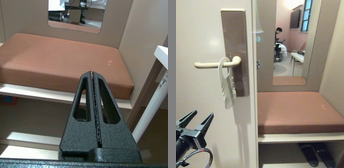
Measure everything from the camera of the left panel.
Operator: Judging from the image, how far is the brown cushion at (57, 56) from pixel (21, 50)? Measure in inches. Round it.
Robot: Around 7 inches.
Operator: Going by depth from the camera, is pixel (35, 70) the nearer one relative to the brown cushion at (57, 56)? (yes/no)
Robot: Yes
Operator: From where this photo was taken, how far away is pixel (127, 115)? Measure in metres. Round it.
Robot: I'd say 0.73 metres.
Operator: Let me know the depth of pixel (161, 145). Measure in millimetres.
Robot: Pixel (161, 145) sits about 1054 millimetres away.
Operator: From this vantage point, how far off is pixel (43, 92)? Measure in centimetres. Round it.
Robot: That's 67 centimetres.
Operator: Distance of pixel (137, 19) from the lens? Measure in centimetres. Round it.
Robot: Around 77 centimetres.
